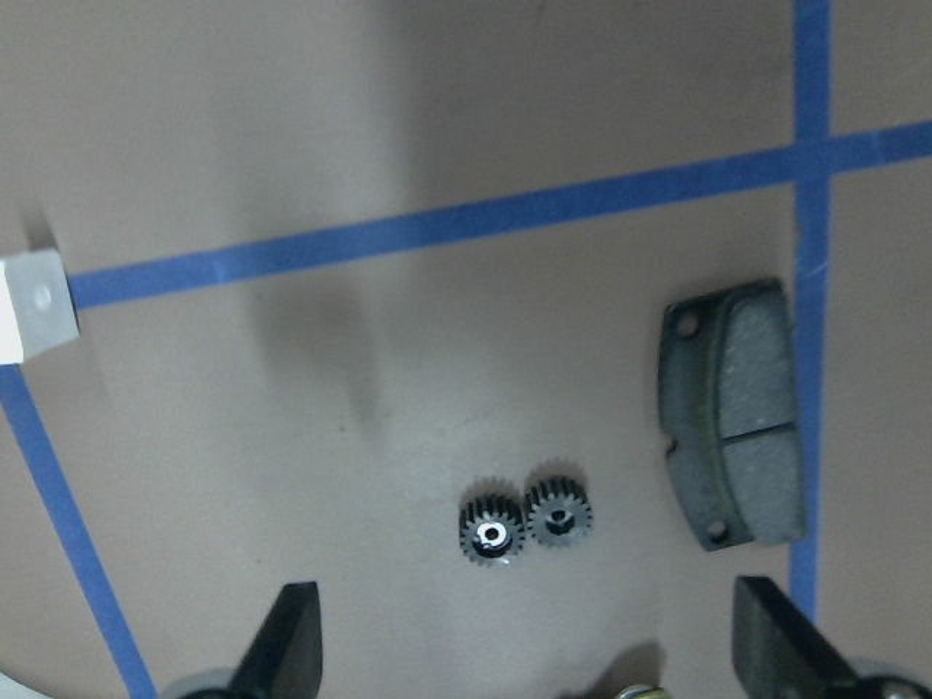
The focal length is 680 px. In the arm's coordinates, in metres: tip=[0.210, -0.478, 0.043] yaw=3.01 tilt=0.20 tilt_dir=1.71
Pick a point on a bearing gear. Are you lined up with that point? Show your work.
Bearing gear: pixel (558, 514)
Going straight down, the gripper lands at: (497, 468)
Error right in the image ~ 0.020 m
Error up in the image ~ -0.015 m
Image right, in the arm's axes = (cos(yaw), sin(yaw)) = (cos(3.01), sin(3.01)) = (-0.991, 0.131)
Image up, in the arm's axes = (-sin(yaw), cos(yaw)) = (-0.131, -0.991)
Move = error right * image right + error up * image up = 0.020 * (-0.991, 0.131) + (-0.015) * (-0.131, -0.991) = (-0.018, 0.017) m
New position = tip + move = (0.210, -0.478) + (-0.018, 0.017) = (0.192, -0.461) m
Length of the move = sqrt((-0.018)**2 + 0.017**2) = 0.025 m
Lined up (within 0.02 m)? 0.025 >= 0.02, so no
